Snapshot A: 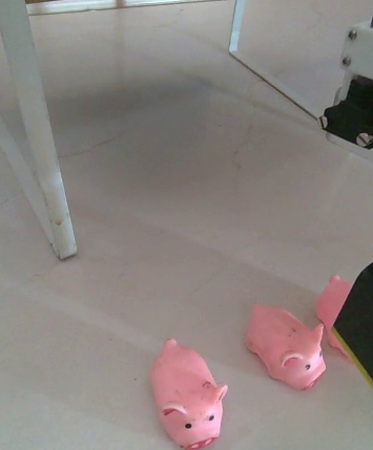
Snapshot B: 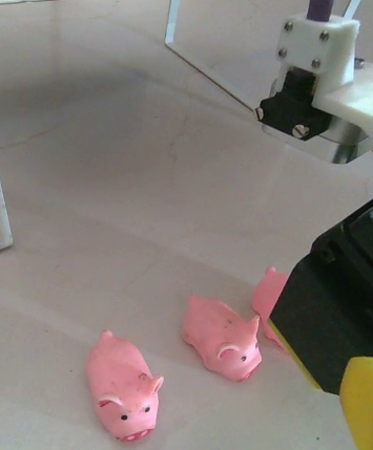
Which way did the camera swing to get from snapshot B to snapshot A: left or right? Left
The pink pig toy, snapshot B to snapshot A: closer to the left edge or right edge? Right edge
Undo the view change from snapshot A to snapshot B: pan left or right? Left
